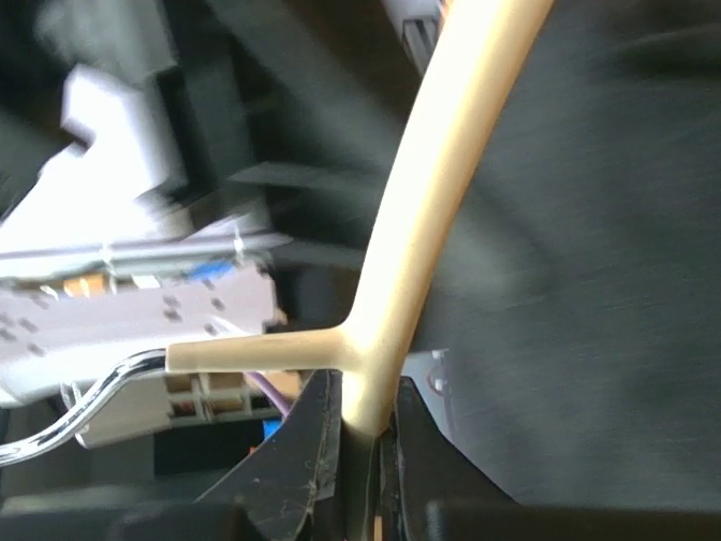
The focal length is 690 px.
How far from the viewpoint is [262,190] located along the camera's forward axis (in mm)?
197

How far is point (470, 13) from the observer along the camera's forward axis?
0.079 m

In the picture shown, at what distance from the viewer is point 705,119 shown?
0.631ft

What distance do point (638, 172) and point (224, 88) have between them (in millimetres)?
134

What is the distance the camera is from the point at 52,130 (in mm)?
253

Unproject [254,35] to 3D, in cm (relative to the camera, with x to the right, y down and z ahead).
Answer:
(-2.5, -5.5, 16.7)

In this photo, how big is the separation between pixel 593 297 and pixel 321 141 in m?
0.128

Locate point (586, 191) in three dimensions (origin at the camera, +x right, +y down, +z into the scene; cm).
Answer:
(8.2, -2.8, 25.0)

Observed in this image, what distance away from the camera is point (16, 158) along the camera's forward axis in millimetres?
260

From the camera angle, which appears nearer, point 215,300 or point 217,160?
point 217,160

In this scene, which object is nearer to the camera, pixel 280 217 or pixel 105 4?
pixel 105 4

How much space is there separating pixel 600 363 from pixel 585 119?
0.088 metres

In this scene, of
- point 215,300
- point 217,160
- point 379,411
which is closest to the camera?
point 379,411

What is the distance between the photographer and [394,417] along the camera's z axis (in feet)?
0.356

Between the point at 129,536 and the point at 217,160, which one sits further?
the point at 217,160

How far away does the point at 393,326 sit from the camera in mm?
102

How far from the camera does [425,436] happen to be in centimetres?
10.1

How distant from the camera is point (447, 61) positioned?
0.269 ft

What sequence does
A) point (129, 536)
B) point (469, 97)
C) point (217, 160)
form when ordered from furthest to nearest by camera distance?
point (217, 160) > point (469, 97) > point (129, 536)

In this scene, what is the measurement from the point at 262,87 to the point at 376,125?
1.22 inches

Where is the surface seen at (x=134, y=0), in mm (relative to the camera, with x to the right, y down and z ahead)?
(-52, -62, 164)

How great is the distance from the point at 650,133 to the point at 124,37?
0.154 m

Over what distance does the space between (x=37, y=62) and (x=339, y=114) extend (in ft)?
0.419
